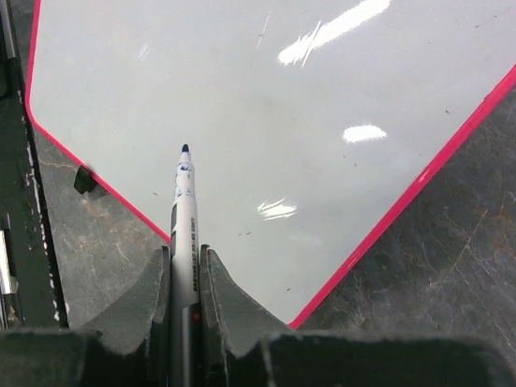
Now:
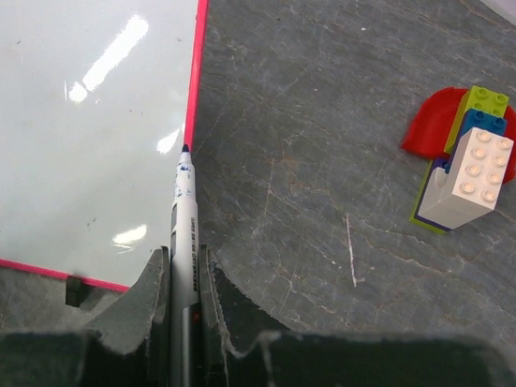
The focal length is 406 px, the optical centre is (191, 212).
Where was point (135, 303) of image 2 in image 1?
on the gripper
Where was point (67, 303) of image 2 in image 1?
hidden
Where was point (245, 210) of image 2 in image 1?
[430, 257]
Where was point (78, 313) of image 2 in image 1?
hidden
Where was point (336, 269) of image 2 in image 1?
out of view
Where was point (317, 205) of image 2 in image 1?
out of view
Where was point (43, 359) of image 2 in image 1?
on the gripper
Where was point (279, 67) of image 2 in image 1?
out of view
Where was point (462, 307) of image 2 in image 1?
out of view
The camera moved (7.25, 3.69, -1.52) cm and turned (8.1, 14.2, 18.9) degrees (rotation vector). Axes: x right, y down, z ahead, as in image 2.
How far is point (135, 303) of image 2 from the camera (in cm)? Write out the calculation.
Match in image 1: it moves with the camera, so can't triangulate
Depth: about 9.3 cm
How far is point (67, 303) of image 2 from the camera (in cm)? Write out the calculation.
Match in image 1: hidden, so can't triangulate
Depth: about 36.6 cm
